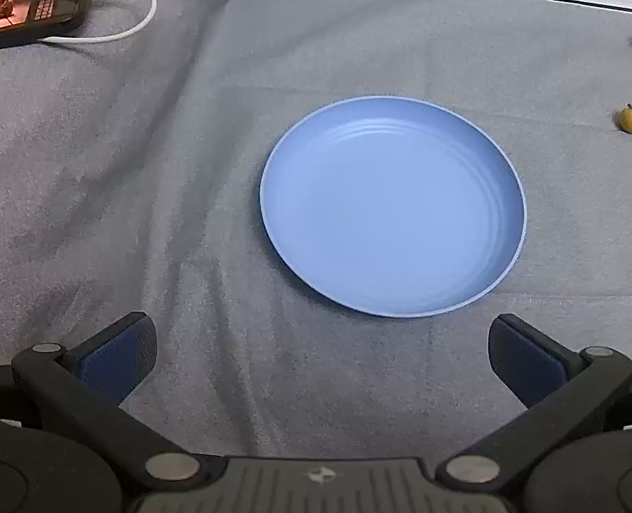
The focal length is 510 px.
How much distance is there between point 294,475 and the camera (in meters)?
0.063

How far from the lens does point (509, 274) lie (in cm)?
36.2

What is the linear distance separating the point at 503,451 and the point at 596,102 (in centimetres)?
49.8

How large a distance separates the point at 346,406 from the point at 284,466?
10.47 inches

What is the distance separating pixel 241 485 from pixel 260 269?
299 millimetres

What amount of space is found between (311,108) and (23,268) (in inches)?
11.20

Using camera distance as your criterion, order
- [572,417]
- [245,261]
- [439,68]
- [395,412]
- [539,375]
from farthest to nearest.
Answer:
[439,68], [245,261], [395,412], [539,375], [572,417]

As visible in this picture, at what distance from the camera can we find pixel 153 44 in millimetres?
343

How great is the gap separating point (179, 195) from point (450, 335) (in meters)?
0.230

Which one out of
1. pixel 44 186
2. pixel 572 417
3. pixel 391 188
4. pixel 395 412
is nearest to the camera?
pixel 572 417

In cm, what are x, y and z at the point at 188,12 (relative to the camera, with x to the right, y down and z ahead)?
(-10.7, -20.0, 38.1)

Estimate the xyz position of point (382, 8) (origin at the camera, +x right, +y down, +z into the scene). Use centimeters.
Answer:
(7.2, -27.0, 51.2)

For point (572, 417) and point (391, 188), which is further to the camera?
point (391, 188)

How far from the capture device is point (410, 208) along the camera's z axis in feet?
1.259

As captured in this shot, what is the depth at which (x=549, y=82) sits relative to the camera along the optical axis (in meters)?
0.465

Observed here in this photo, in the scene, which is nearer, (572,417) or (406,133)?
(572,417)

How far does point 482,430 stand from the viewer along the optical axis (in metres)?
0.308

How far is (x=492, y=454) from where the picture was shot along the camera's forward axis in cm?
6.6

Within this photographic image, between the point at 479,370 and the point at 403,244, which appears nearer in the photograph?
the point at 479,370

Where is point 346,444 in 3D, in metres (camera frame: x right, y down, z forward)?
(0.019, 0.120, 0.311)

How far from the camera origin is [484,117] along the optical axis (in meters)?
0.443

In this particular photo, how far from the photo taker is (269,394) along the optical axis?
1.061 ft

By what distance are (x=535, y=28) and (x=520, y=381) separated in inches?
20.27
